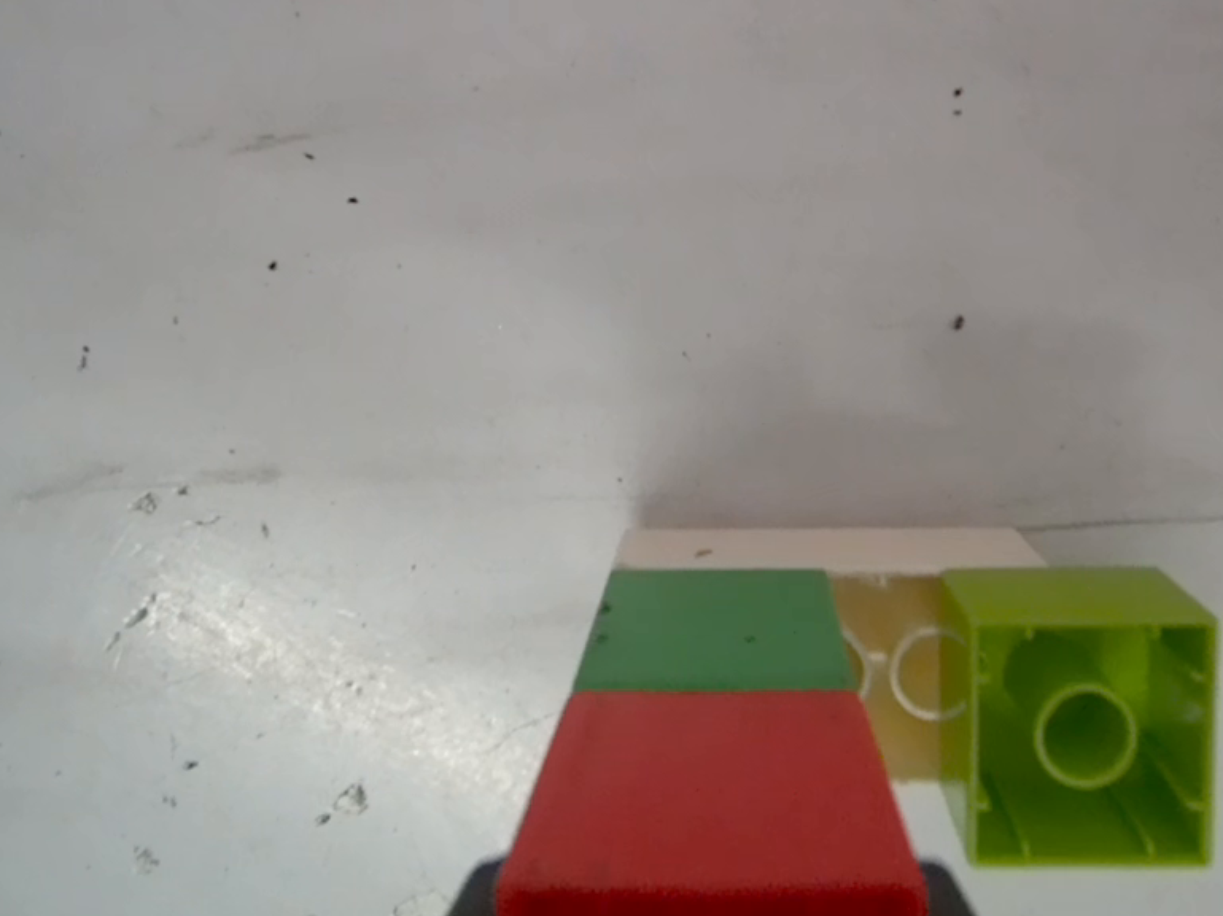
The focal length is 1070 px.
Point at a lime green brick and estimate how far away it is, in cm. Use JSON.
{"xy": [1082, 649], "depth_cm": 14.3}
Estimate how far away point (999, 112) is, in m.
0.172
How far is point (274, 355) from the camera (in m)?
0.178
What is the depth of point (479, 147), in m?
0.174
